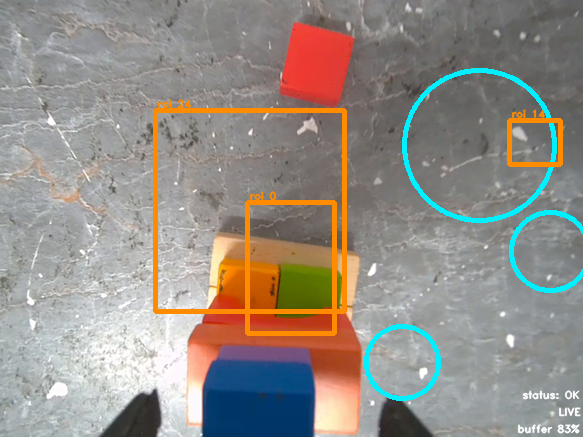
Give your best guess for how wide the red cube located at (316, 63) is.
3.0 cm
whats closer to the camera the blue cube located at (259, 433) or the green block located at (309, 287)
the blue cube
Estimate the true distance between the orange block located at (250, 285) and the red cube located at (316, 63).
10.4 cm
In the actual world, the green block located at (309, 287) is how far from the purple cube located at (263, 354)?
5.7 cm
